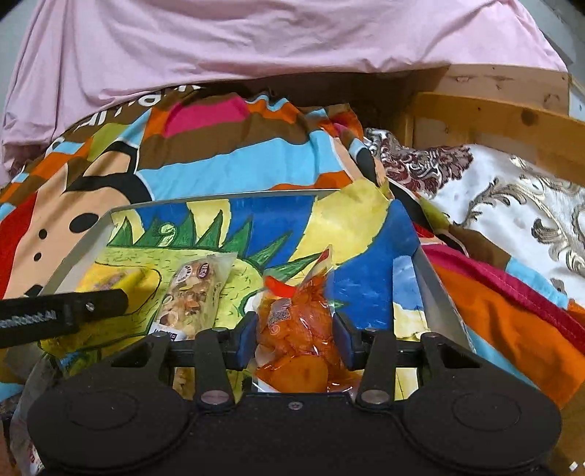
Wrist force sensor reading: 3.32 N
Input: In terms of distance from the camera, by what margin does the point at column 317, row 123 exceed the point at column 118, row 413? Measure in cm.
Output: About 37.6 centimeters.
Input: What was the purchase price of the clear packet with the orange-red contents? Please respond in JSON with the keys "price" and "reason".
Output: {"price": null, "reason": "The purchase price cannot be determined from the photo."}
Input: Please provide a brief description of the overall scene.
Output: A black gripper is positioned in front of a grey-sided tray with a colourful blue, yellow and green lining, which holds several plastic packets. Behind the tray are a multicoloured patterned fabric, a pink cloth and a white fabric with a dark floral design. Part of a wooden frame is visible at the upper right.
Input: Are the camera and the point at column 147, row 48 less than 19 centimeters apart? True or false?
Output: false
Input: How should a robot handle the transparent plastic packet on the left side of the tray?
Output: It should grip the packet gently and lift it slowly so that the thin plastic does not tear.
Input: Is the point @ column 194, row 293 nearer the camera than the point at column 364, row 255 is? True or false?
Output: true
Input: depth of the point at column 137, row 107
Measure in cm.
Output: About 40.4 centimeters from the camera.
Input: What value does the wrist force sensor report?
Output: It reports 3.32 N.
